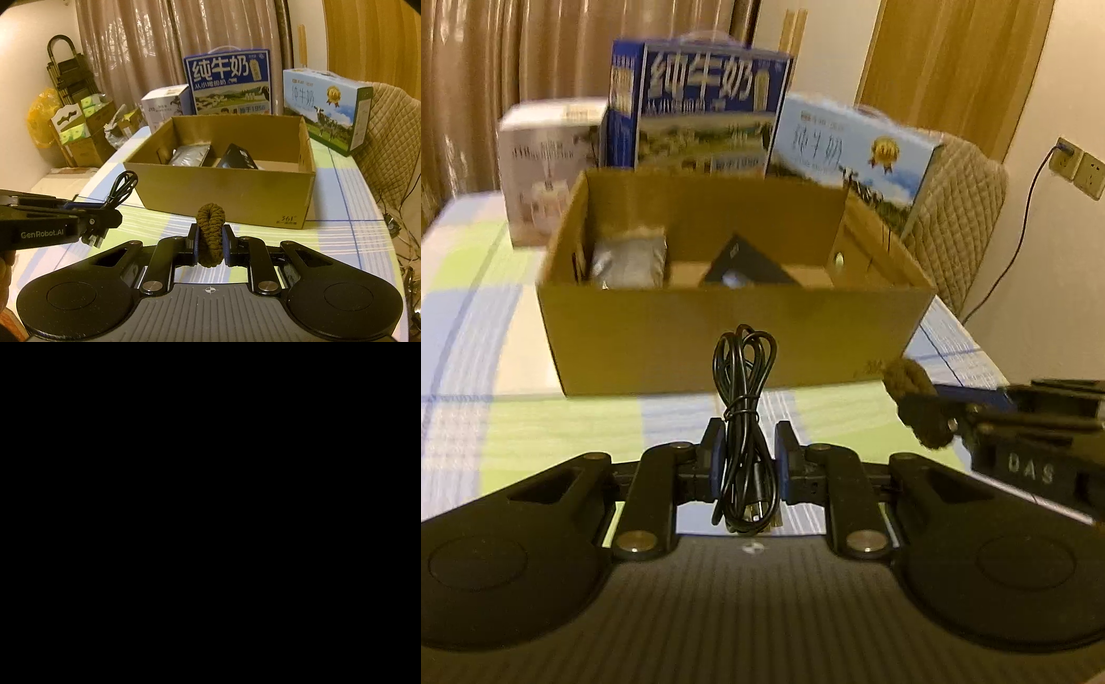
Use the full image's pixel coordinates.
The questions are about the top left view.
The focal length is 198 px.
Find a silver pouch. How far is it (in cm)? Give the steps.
Location: (188, 156)
Edges: (171, 158), (207, 154)
Size in pixels = √((207 − 171)² + (158 − 154)²) = 36 px
Physical size ≈ 8.9 cm
Depth = focal length × physical size / size in pixels = 198 × 8.9 / 36 = 49.0 cm
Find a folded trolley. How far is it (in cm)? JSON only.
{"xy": [71, 78], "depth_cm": 133.6}
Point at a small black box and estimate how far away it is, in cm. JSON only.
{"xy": [236, 159], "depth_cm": 38.7}
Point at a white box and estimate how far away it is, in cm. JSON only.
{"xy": [164, 105], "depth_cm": 52.2}
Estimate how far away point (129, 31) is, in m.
1.201
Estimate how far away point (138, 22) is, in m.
1.135
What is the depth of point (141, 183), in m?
0.369
